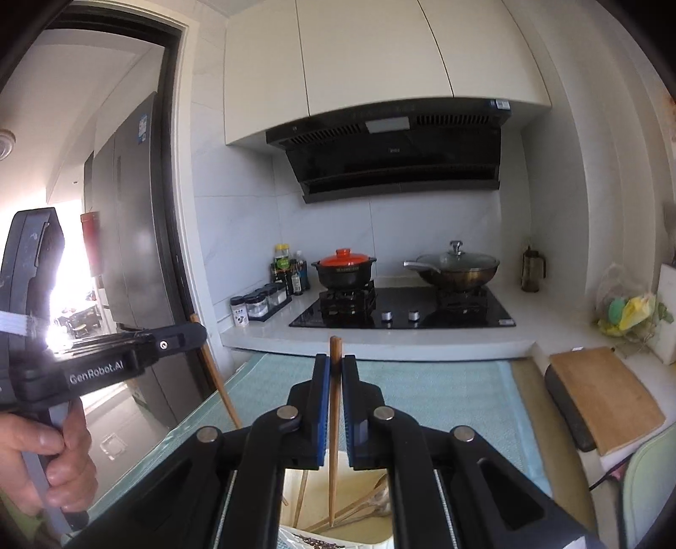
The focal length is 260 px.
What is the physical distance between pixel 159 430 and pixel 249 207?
1635 mm

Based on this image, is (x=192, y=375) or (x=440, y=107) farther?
(x=192, y=375)

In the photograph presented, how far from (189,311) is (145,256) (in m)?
0.35

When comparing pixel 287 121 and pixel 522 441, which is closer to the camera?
pixel 522 441

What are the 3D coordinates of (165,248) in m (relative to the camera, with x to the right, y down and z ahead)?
(-0.592, -0.153, 0.767)

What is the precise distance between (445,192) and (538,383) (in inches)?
34.66

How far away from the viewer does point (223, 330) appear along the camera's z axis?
2.976ft

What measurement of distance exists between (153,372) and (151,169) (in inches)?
40.57

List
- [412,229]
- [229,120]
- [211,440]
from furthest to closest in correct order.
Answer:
[412,229] > [229,120] > [211,440]

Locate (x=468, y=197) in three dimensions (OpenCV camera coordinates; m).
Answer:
(0.604, -0.427, 1.000)

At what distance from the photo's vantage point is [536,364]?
521mm

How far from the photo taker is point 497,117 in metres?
0.60

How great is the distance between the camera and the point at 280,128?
0.80m

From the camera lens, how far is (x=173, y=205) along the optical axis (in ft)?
2.32

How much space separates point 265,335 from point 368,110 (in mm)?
832

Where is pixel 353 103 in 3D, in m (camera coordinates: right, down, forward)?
(0.065, -0.628, 0.694)

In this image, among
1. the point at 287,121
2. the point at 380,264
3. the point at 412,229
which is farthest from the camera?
the point at 380,264

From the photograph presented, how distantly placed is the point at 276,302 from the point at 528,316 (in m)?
0.97

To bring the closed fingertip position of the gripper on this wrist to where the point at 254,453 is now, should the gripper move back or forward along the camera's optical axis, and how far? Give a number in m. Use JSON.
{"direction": "back", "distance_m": 0.071}

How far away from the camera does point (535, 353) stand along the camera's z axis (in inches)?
20.89

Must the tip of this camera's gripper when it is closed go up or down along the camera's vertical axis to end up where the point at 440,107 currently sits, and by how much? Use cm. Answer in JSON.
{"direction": "up", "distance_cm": 63.1}

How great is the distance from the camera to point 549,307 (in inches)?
27.73

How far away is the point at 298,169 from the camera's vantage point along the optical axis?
1036mm

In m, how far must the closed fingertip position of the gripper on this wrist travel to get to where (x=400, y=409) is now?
0.47

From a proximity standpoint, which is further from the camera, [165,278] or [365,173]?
[365,173]

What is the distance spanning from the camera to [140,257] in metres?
0.87

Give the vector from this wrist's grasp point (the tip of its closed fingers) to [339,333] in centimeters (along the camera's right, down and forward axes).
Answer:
(1.5, 9.0, 66.8)
